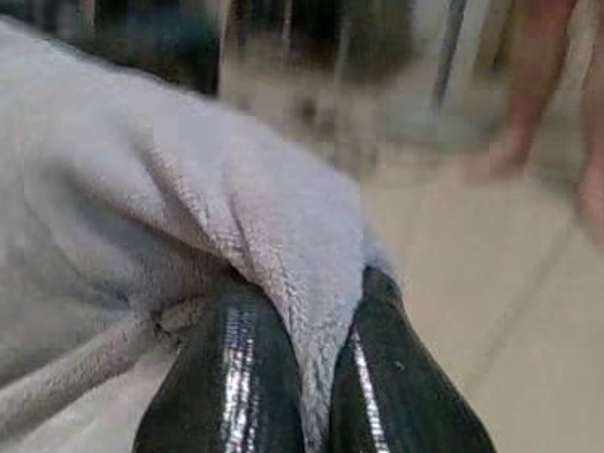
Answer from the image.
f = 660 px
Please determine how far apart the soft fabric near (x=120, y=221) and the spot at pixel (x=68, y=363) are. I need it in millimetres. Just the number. 24
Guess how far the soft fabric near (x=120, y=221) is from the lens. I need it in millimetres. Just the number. 108
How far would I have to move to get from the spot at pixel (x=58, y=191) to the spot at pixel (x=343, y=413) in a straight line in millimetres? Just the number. 70
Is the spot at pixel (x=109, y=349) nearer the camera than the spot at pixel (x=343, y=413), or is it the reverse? spot at pixel (x=343, y=413)
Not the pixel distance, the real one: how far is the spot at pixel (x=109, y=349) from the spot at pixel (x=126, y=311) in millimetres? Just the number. 8
